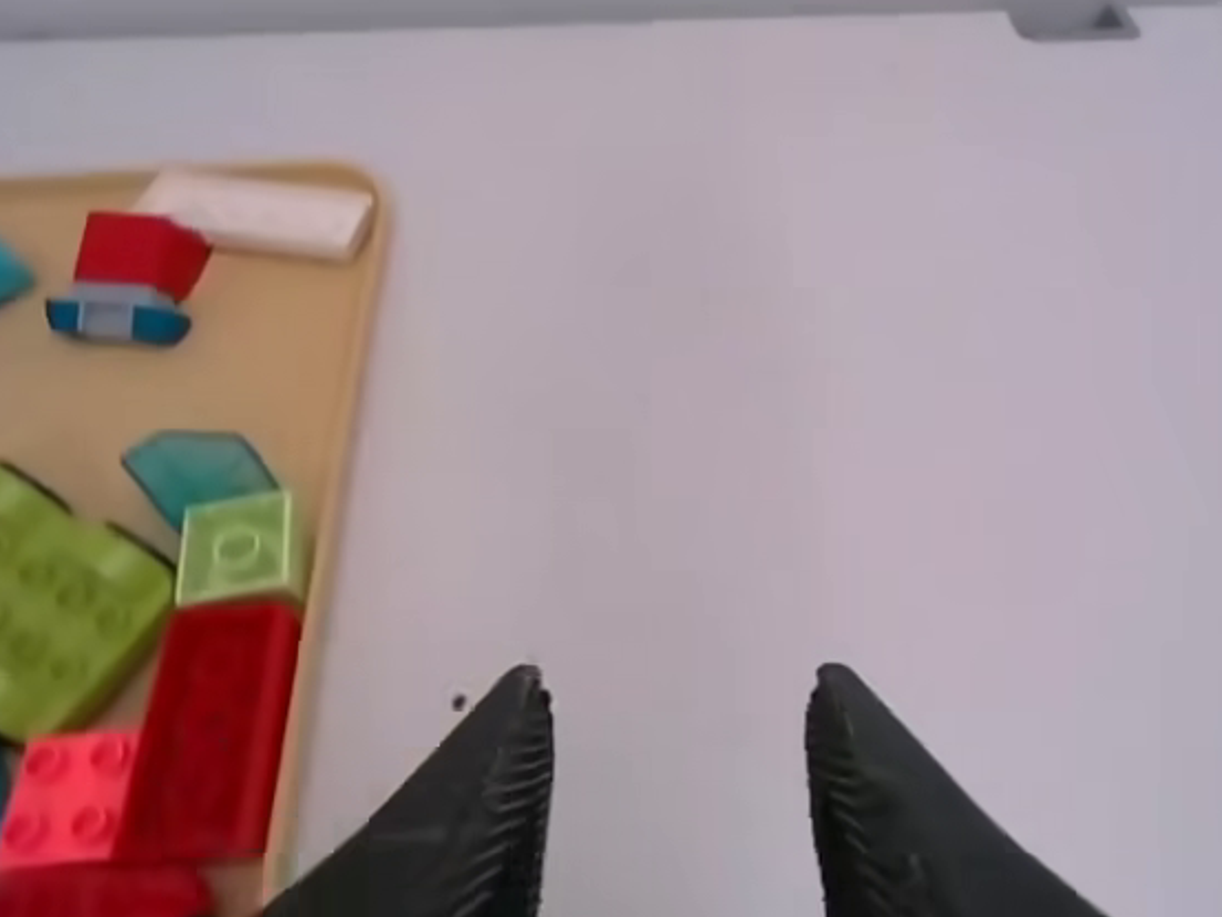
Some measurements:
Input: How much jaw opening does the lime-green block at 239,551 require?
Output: Close to 0.035 meters.
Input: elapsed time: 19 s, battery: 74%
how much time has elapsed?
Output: 19 seconds have elapsed.
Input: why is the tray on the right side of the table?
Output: the tray is actually on the left side, not the right.
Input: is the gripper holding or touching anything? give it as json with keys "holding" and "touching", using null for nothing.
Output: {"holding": null, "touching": null}
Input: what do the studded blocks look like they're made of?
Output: they look like they're made of plastic.
